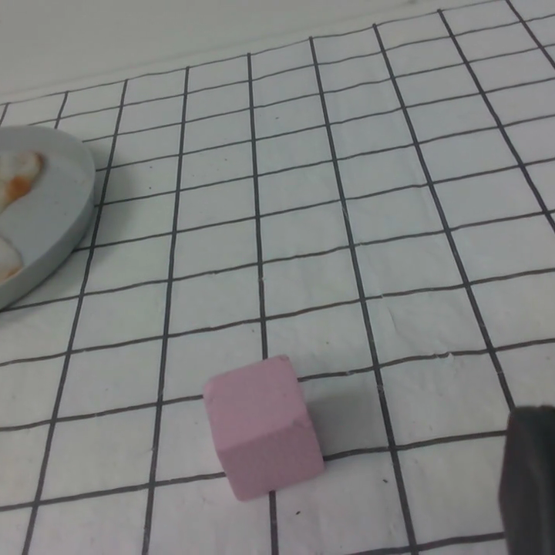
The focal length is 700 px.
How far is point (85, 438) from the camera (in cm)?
30.0
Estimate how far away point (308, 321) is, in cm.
32.3
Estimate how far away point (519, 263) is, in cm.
32.2
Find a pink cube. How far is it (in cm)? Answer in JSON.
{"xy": [265, 440], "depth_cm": 24.3}
